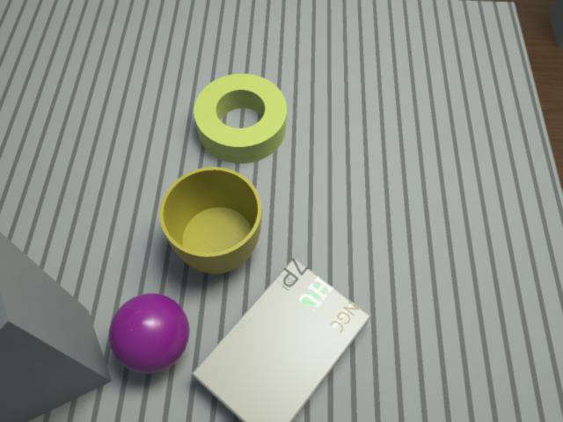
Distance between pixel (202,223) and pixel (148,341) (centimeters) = 8.6 cm
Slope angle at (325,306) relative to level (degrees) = 0°
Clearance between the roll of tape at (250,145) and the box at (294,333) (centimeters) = 7.8 cm
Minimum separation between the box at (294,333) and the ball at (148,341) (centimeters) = 1.0 cm
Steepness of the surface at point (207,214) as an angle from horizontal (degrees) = 2°
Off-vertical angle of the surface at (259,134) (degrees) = 90°
